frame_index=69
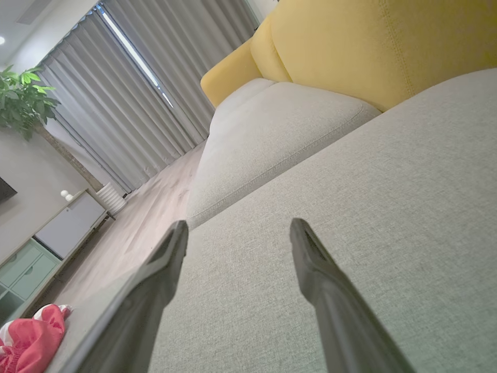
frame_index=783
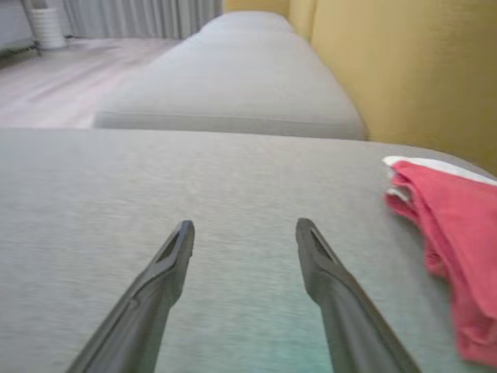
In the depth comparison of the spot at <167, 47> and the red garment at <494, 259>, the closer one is the red garment at <494, 259>.
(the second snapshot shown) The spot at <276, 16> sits 6 feet from the camera.
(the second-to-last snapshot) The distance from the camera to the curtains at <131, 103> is 12 feet.
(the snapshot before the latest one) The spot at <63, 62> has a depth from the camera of 11 feet.
